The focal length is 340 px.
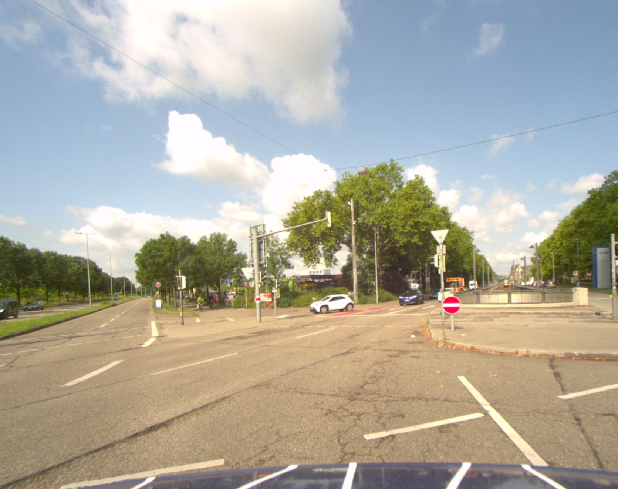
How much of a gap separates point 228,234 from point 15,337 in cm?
2864

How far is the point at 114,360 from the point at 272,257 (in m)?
24.3

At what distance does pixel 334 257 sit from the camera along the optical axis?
38.0 metres

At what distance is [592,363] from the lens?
246 inches

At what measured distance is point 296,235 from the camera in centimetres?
3919

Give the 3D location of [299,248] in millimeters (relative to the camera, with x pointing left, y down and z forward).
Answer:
(923, 608, 42937)

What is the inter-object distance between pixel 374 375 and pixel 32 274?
3161 inches

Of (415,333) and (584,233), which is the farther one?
(584,233)

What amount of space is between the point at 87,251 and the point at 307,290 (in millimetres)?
30607

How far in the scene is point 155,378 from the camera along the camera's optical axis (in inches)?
313

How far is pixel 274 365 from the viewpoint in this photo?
823 cm

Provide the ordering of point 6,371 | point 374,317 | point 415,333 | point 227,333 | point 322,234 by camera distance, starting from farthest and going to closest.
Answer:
1. point 322,234
2. point 374,317
3. point 227,333
4. point 415,333
5. point 6,371

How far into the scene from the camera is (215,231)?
153 feet

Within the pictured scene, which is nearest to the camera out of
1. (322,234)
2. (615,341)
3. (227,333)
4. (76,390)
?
(76,390)

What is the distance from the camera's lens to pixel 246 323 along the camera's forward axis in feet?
72.3

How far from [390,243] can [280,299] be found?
15.0 m

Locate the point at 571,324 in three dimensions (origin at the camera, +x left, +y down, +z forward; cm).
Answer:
(-1093, 323, 1232)

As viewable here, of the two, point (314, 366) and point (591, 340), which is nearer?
point (314, 366)

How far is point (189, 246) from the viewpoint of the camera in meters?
38.1

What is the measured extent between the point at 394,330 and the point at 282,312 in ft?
63.8

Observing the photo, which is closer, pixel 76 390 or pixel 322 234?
pixel 76 390

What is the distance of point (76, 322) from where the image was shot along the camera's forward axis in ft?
93.4

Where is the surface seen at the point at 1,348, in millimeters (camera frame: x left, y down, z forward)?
(12565, 4426, 15354)
